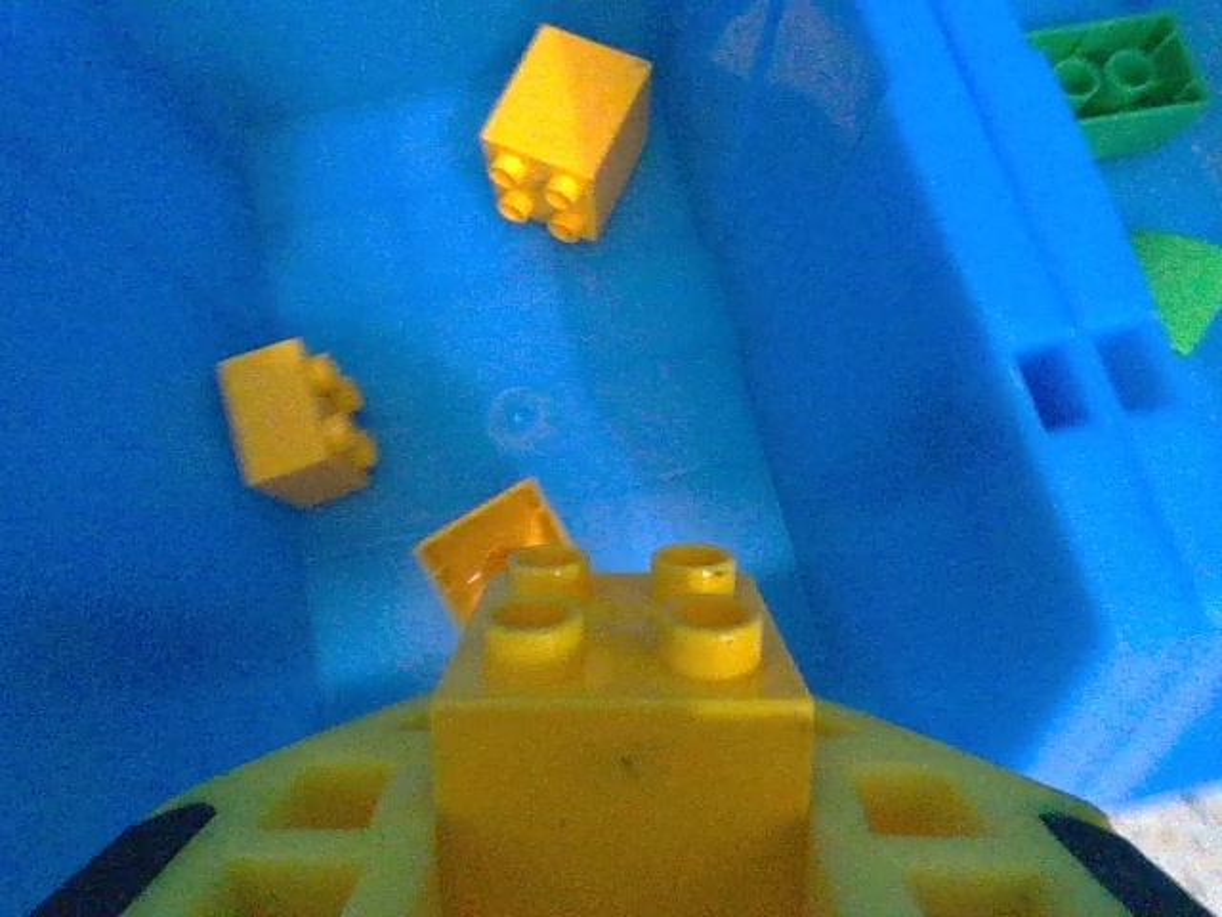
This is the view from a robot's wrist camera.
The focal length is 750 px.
Operator: Is the yellow lego @ column 562, row 138 less than 2cm wide? (Y/N)
Robot: N
Operator: For the yellow lego @ column 562, row 138 to reach the yellow cube @ column 625, row 717, which depth direction relative to the camera is needed: farther or closer?
Robot: closer
Operator: In image coordinates, must the yellow cube @ column 625, row 717 move up or down to reach the yellow lego @ column 562, row 138?
Robot: up
